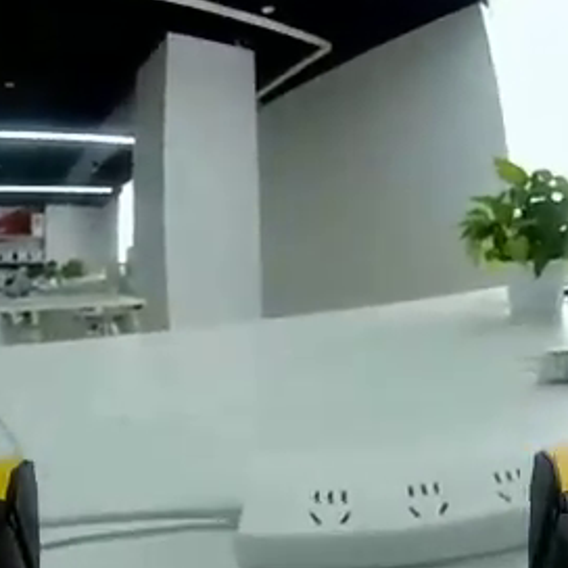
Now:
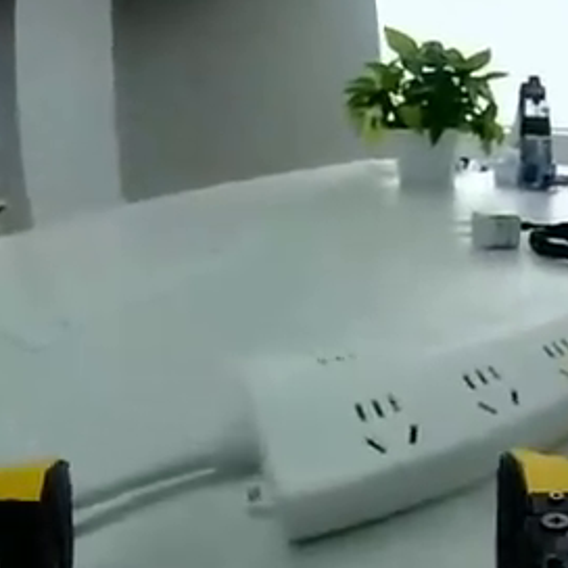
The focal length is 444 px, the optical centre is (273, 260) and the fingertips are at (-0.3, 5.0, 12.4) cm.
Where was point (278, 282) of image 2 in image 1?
[342, 402]
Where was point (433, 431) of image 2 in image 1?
[366, 520]
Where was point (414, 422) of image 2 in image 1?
[350, 512]
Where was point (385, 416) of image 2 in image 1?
[335, 504]
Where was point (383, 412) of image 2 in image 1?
[334, 501]
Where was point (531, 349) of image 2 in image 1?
[486, 471]
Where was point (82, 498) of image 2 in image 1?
[92, 517]
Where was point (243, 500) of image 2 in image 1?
[227, 542]
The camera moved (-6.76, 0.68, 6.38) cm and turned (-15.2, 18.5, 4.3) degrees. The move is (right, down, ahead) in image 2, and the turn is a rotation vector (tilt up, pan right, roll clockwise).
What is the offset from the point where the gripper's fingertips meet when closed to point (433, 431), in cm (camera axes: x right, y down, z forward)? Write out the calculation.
Same point in image 1: (366, 520)
Lens distortion: large, but it has little effect on this depth
Without the rotation = (366, 520) rotated by (15.2, -18.5, -4.3) degrees = (231, 375)
Disparity in x = 231 - 433 = -202 px
Pixels from centre = 231 - 273 = -42 px
Depth = (focal length * move right - pixels from centre * move ahead) / disparity = (444 * (-6.76) - (-42) * 6.38) / (-202) = (-3001.44 - (-267.96)) / (-202) = -2733.48 / (-202) = 13.5 cm
Right of the camera: about 5.4 cm
Down from the camera: about 5.7 cm
Offset = (right, down, depth) - fingertips = (5.4, 5.7, 13.5) - (-0.3, 5.0, 12.4) = (5.7, 0.7, 1.1) cm
Between the fingers? no
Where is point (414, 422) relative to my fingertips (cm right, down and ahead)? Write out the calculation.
Same point in image 1: (350, 512)
Lens distortion: large, but it has little effect on this depth
Without the rotation = (350, 512) rotated by (15.2, -18.5, -4.3) degrees = (217, 371)
Disparity in x = 217 - 414 = -197 px
Pixels from centre = 217 - 273 = -56 px
Depth = (focal length * move right - pixels from centre * move ahead) / disparity = (444 * (-6.76) - (-56) * 6.38) / (-197) = (-3001.44 - (-357.28)) / (-197) = -2644.16 / (-197) = 13.4 cm
Right of the camera: about 4.7 cm
Down from the camera: about 5.3 cm
Offset = (right, down, depth) - fingertips = (4.7, 5.3, 13.4) - (-0.3, 5.0, 12.4) = (5.0, 0.3, 1.0) cm
Between the fingers? maybe
